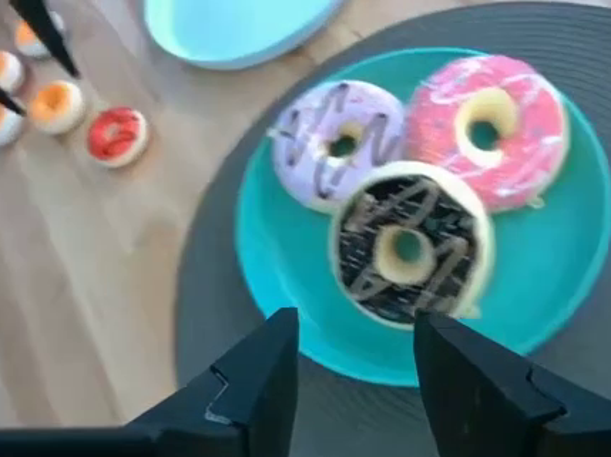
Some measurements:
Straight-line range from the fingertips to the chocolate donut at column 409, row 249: 125 mm.
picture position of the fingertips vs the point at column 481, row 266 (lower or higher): Lower.
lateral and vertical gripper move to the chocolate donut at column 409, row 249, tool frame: Right by 32 mm and down by 22 mm.
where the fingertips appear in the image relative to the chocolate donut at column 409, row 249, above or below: Below.
